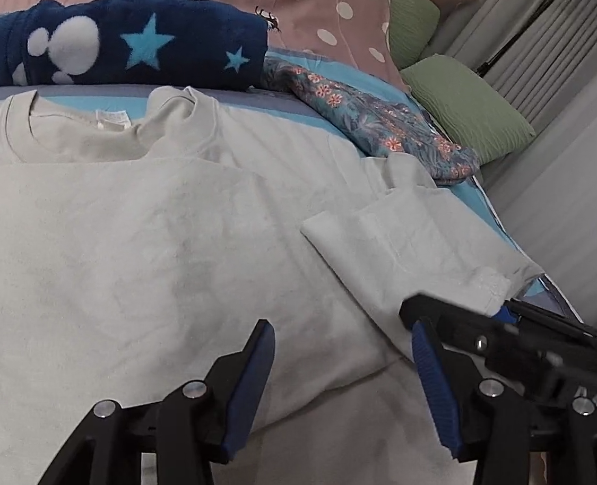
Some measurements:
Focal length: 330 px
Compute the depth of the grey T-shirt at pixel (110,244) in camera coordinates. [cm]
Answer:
13.9 cm
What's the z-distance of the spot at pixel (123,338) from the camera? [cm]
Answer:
11.7 cm
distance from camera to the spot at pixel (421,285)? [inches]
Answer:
7.4 in
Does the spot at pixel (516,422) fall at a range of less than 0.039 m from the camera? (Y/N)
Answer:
N
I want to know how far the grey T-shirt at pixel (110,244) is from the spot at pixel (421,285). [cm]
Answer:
17.5 cm
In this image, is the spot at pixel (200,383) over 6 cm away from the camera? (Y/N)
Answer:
Y
